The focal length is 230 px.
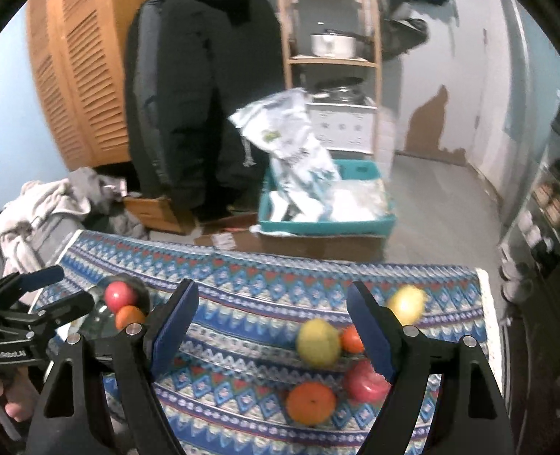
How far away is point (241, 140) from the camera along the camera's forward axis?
611 mm

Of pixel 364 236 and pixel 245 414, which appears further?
pixel 364 236

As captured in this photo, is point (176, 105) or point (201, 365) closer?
point (201, 365)

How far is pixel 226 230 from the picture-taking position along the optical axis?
3.055ft

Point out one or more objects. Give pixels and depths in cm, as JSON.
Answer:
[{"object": "red apple", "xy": [365, 383], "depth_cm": 23.0}, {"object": "large orange", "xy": [311, 403], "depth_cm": 22.7}, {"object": "small red-orange fruit", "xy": [352, 339], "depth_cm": 30.0}, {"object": "yellow fruit", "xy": [317, 343], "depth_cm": 28.6}]

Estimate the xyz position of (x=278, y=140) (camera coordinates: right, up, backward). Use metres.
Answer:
(-0.004, 0.211, -0.532)

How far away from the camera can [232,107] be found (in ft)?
1.765

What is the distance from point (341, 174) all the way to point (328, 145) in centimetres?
10.7

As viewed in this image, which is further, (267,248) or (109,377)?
(267,248)

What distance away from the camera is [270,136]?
520 mm

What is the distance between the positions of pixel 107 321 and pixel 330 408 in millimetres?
471

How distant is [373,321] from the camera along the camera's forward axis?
0.268 feet

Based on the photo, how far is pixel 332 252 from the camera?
1.988 ft

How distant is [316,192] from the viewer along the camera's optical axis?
591mm

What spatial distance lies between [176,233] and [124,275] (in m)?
0.624

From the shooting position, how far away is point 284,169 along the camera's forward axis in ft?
1.884

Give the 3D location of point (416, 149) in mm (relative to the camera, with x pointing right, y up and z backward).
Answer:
(999, 563, -1389)

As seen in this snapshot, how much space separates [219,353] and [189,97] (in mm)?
575
